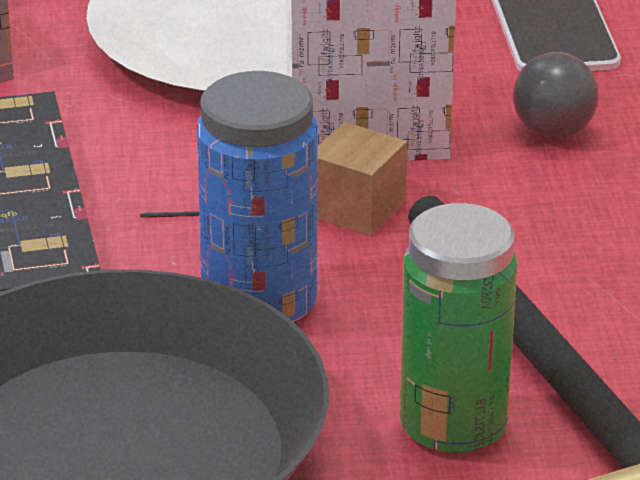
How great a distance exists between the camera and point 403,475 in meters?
1.397

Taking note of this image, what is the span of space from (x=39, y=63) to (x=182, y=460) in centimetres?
46.2

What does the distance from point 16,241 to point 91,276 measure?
0.085 metres

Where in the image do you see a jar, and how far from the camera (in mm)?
(457, 327), 1356 mm

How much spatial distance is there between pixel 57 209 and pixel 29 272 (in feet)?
0.229

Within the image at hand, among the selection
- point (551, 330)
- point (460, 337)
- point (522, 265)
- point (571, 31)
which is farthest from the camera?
point (571, 31)

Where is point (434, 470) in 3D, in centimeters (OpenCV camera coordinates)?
(6.4, 12.9, 140.0)

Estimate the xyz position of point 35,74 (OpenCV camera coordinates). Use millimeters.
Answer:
(-200, -116, 1758)

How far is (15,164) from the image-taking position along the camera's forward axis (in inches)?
63.59

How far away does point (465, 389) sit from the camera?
4.527ft

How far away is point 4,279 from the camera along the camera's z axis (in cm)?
150.9

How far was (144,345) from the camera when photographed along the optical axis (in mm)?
1483

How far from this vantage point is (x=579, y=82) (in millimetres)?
1656

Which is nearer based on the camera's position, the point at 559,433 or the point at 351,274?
the point at 559,433

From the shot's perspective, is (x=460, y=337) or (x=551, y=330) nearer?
(x=460, y=337)

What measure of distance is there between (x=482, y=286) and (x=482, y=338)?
34 millimetres

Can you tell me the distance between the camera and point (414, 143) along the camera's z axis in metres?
1.658

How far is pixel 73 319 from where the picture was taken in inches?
58.21
